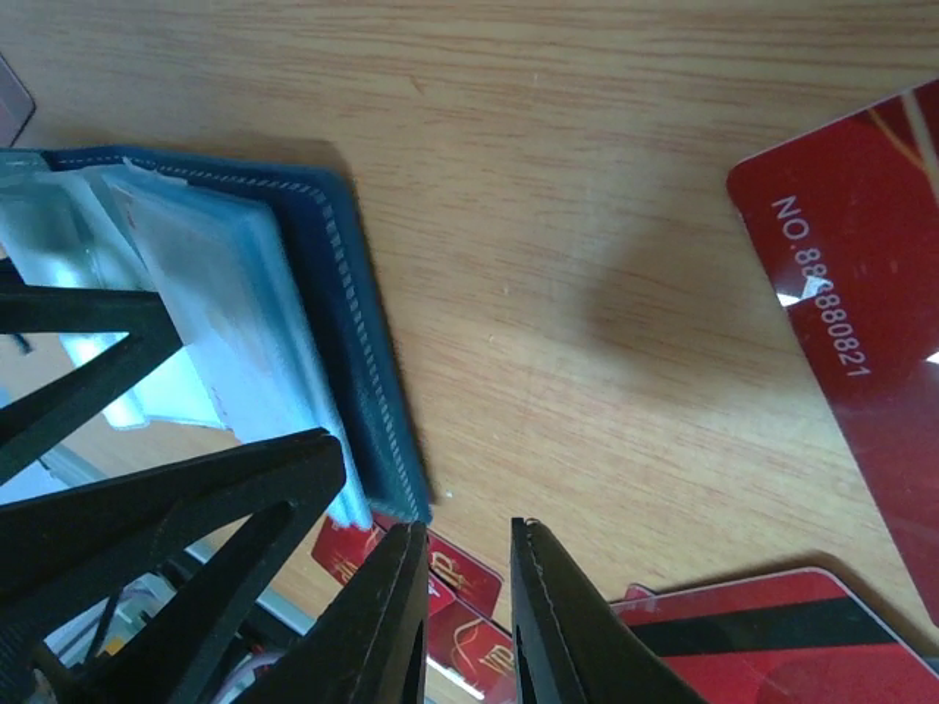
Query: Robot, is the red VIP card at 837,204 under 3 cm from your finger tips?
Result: no
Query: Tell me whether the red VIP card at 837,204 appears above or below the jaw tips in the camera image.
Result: above
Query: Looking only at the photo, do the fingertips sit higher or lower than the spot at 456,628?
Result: higher
